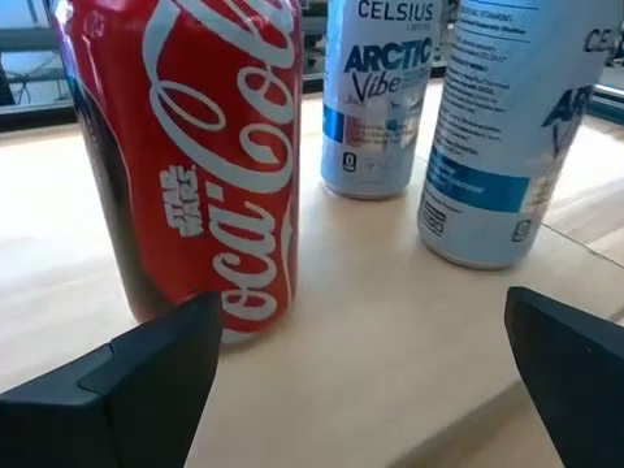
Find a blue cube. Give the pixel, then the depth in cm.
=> This image doesn't seem to have a blue cube in it.
